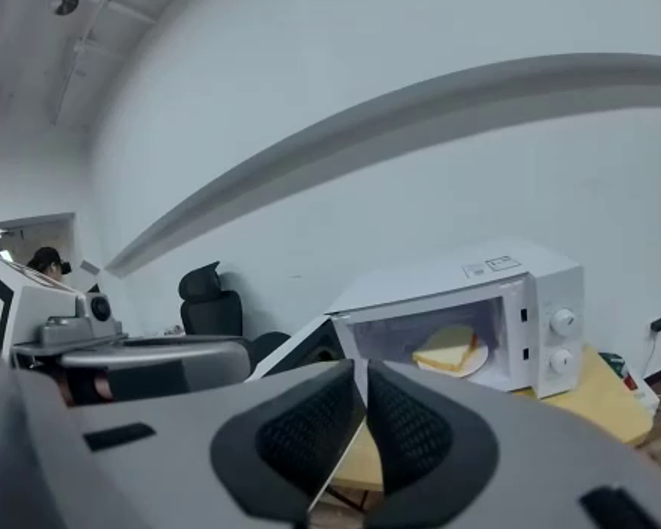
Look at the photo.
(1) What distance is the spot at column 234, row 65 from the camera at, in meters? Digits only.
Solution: 0.755
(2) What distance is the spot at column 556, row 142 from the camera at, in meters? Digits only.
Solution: 0.492
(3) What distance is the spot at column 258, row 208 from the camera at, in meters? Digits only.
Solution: 1.025
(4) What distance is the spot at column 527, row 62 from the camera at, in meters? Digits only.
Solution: 0.382
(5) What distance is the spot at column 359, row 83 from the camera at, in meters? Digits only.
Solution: 0.588
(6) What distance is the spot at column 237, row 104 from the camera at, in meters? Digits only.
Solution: 0.785
